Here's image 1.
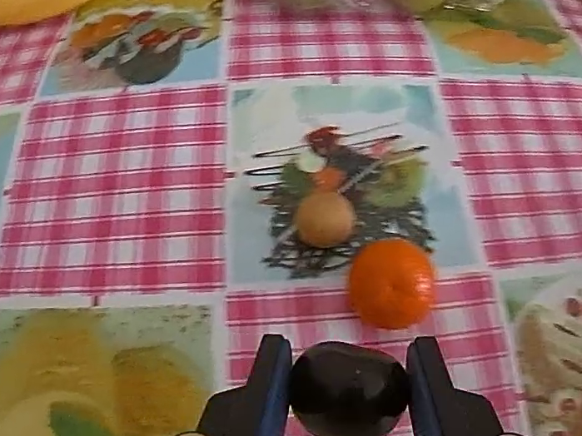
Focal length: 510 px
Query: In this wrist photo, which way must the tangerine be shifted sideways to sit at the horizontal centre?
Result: left
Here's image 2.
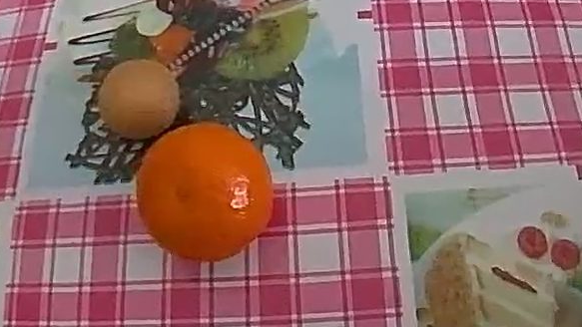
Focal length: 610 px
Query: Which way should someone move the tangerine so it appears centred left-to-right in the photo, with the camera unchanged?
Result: right
